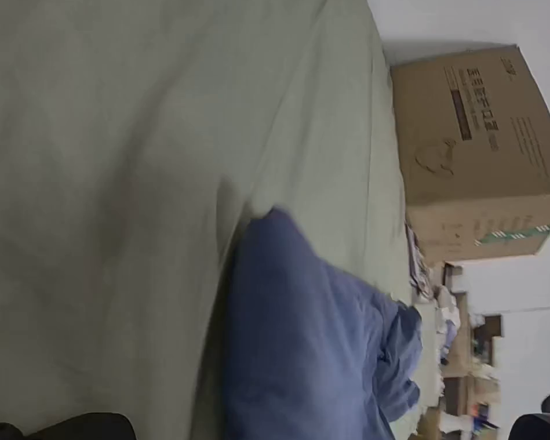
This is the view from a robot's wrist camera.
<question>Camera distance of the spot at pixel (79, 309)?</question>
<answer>about 8.1 centimetres</answer>
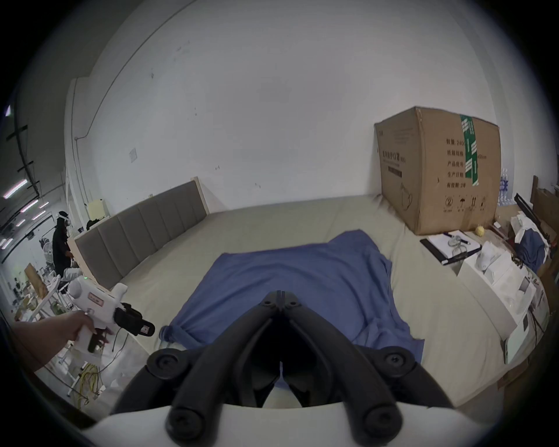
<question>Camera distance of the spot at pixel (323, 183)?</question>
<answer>about 113.4 centimetres</answer>
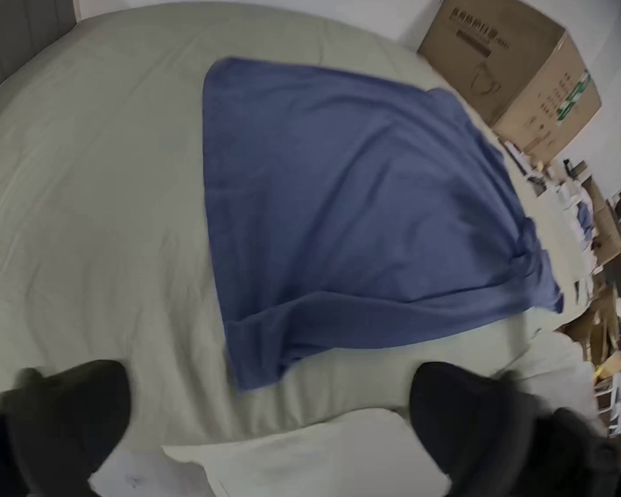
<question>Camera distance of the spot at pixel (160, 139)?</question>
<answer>about 22.1 centimetres</answer>
